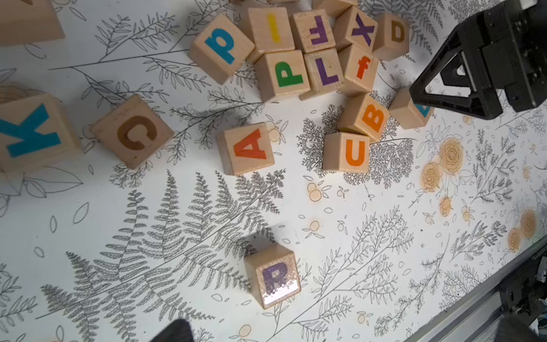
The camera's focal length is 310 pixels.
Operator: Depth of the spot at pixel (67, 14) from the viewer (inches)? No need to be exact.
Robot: It's 8 in away.
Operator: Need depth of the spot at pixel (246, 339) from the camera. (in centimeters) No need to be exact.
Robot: Its depth is about 25 cm.
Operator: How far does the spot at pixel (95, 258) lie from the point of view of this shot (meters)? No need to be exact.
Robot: The camera is 0.22 m from the spot at pixel (95, 258).
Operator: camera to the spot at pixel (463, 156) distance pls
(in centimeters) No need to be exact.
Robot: Around 33 cm.
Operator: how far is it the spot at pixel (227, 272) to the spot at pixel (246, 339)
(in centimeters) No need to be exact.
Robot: Best guess: 5 cm.
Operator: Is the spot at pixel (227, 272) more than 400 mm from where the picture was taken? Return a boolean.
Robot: False
